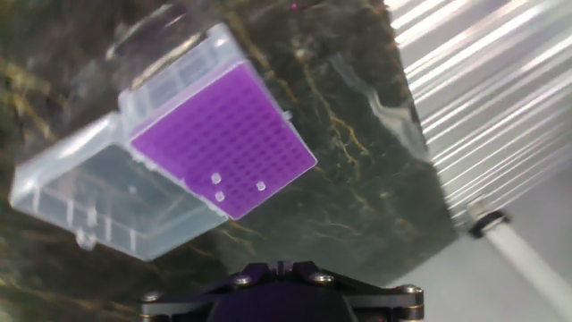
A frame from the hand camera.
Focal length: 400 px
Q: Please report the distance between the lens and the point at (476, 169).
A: Around 54.5 centimeters.
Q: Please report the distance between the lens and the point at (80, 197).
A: Around 29.2 centimeters.
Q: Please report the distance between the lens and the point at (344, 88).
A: Around 33.1 centimeters.
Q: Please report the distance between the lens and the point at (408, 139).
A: Around 42.4 centimeters.
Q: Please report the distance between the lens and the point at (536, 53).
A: Around 41.6 centimeters.
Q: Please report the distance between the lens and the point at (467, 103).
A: Around 42.5 centimeters.
